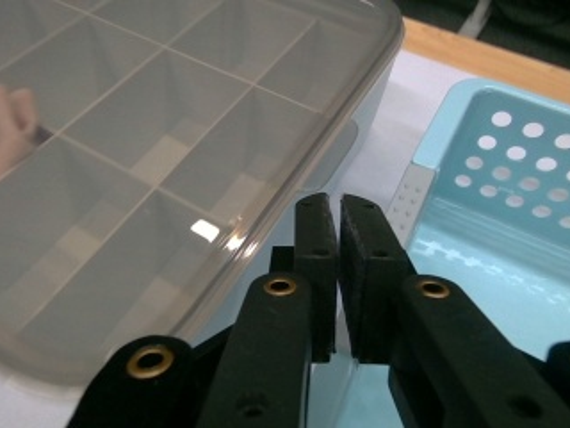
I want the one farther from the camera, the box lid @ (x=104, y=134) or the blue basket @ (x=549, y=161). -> The box lid
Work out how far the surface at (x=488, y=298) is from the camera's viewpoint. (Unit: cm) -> 20.5 cm
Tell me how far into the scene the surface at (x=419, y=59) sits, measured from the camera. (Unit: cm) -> 31.5 cm
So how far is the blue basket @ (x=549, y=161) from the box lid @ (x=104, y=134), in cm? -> 23.4 cm
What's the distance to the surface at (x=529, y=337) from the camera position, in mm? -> 194 mm
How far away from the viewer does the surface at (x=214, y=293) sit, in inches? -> 5.3 in
